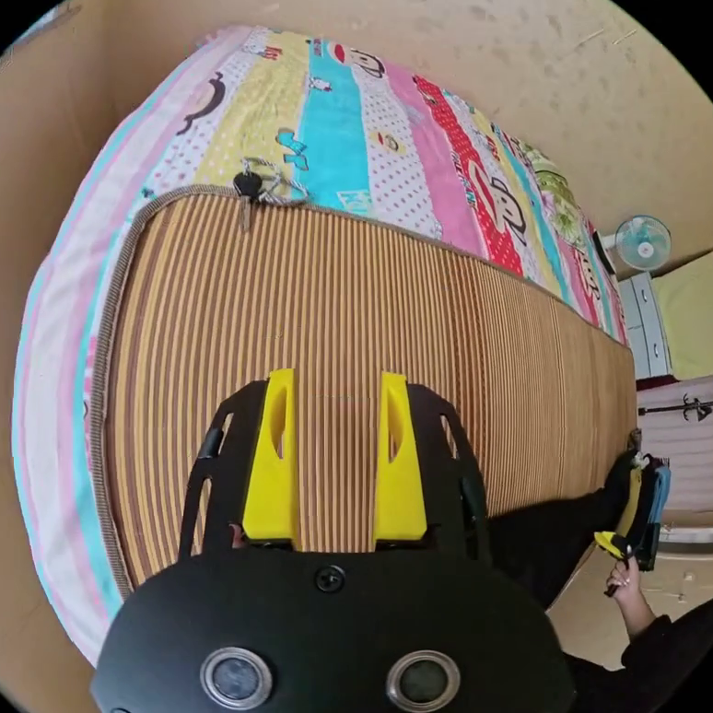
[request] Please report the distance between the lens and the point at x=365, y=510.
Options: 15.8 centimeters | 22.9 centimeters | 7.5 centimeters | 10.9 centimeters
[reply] 22.9 centimeters
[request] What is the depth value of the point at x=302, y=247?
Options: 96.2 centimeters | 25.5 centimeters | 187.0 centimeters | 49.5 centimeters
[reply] 25.5 centimeters
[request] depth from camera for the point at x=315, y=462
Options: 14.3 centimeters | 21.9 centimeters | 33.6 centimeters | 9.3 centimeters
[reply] 21.9 centimeters
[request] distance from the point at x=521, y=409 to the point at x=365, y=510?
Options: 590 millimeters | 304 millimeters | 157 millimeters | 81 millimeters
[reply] 304 millimeters
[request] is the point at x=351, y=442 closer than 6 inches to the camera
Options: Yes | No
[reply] No
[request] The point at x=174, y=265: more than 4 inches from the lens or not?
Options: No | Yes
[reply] Yes
